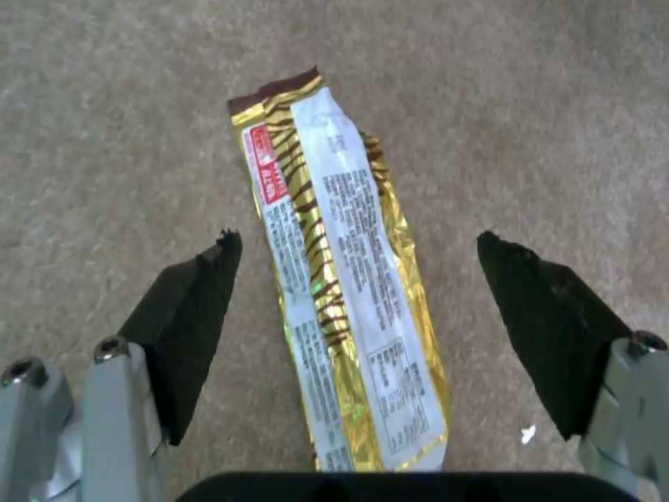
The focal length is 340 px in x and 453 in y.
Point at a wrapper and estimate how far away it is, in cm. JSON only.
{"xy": [359, 332], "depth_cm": 15.1}
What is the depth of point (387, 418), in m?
0.148
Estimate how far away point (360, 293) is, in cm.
15.5
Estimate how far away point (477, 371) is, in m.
0.183
